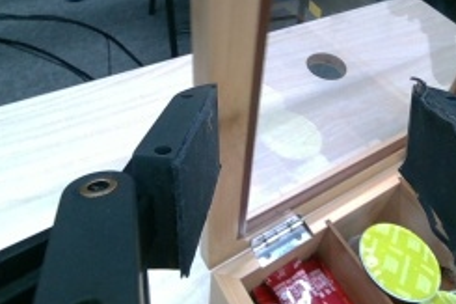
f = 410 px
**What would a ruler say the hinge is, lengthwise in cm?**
3.8 centimetres.

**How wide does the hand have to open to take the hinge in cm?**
1.8 centimetres.

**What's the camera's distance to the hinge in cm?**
25.0 centimetres.

